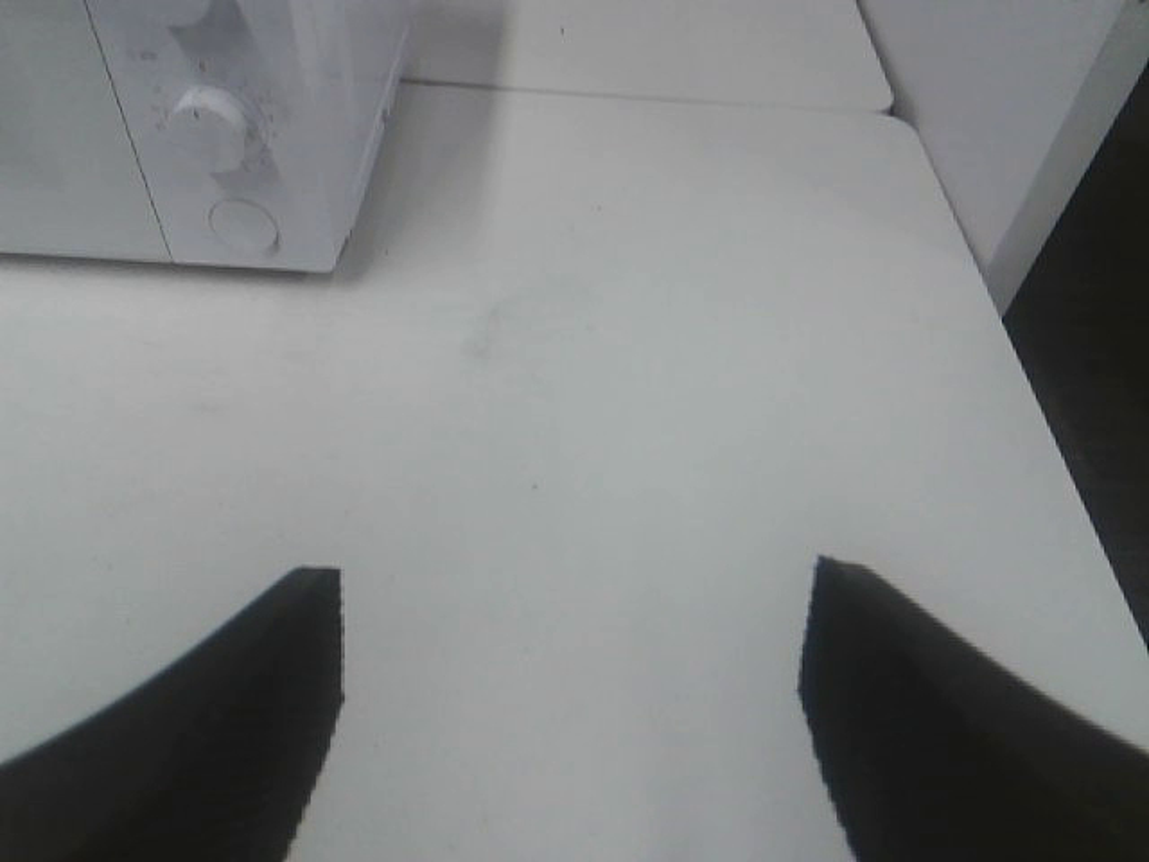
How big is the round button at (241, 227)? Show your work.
Real size ≈ 3.6 cm
Endpoints: (212, 227), (277, 227)
Apparent size = 277 - 212 = 65 px
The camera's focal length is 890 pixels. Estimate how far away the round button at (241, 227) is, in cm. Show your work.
Distance = focal length · real size / apparent size = 890 · 3.6 / 65 = 49.3 cm
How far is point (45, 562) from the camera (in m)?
0.403
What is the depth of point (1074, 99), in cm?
51.5
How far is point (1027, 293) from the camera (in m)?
0.660
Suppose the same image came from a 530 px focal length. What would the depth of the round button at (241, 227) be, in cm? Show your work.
Distance = focal length · real size / apparent size = 530 · 3.6 / 65 = 29.4 cm
